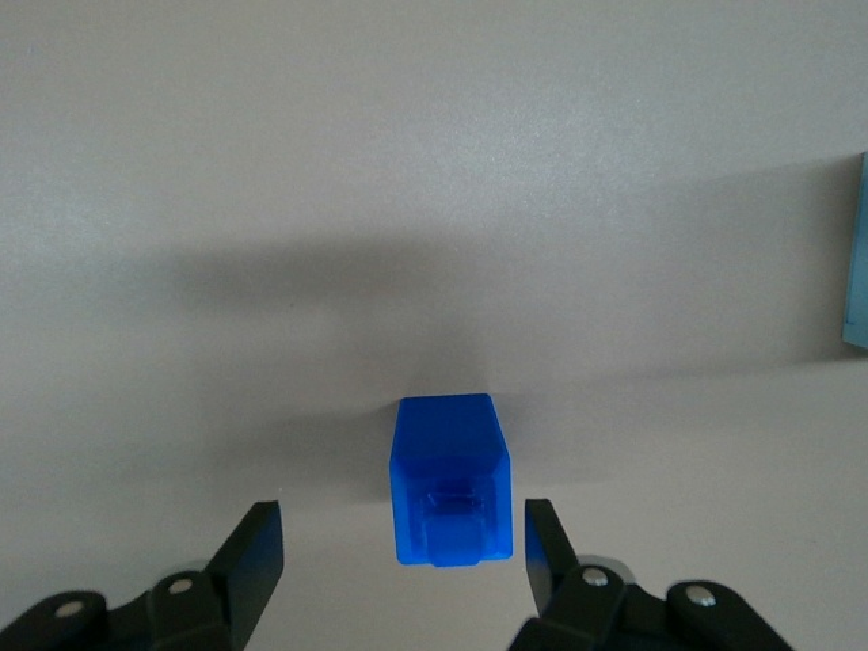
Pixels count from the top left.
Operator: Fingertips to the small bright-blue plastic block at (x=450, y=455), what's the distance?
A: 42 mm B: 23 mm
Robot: A: 42 mm
